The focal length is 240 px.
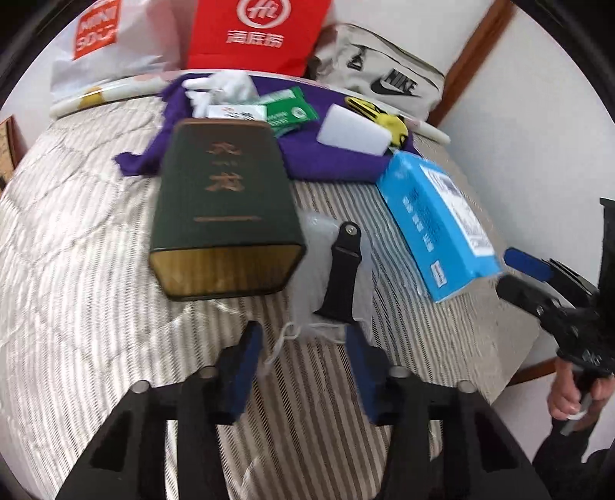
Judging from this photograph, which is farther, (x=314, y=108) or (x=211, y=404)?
(x=314, y=108)

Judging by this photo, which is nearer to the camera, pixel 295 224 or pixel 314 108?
pixel 295 224

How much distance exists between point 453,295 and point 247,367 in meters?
0.205

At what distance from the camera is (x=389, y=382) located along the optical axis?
0.070m

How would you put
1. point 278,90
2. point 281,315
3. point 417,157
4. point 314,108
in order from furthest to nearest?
point 314,108
point 278,90
point 417,157
point 281,315

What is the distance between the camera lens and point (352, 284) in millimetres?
182

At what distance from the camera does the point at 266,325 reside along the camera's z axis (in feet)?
0.492

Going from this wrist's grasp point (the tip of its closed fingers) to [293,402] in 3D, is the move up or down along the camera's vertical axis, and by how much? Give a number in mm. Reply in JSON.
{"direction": "down", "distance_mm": 50}

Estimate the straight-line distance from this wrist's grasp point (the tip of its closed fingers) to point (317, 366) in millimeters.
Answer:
37

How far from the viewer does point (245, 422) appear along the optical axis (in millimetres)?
116

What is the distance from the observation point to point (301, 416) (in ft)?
0.419

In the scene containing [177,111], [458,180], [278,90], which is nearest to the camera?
[177,111]

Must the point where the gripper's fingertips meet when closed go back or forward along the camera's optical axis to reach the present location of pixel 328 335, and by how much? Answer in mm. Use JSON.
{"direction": "forward", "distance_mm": 29}

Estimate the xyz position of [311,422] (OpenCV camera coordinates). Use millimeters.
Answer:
(5, 99, 128)

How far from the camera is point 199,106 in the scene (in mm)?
204

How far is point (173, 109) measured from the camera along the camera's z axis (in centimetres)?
17.9

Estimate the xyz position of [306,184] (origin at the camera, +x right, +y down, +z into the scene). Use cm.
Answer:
(0.2, -8.3, 22.7)

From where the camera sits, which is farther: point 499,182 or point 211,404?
point 499,182

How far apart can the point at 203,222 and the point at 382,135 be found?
0.234 m

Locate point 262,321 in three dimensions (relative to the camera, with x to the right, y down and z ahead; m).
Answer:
(-0.027, 0.035, 0.150)

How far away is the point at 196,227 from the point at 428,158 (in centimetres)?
47.7

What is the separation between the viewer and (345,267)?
0.188m

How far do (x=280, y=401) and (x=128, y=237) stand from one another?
16.0 centimetres

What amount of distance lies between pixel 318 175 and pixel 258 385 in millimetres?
192

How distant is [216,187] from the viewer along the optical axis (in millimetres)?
110

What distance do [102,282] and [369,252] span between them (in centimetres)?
22.2

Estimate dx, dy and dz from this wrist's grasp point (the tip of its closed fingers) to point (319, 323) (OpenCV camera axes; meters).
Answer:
(0.012, 0.004, 0.031)
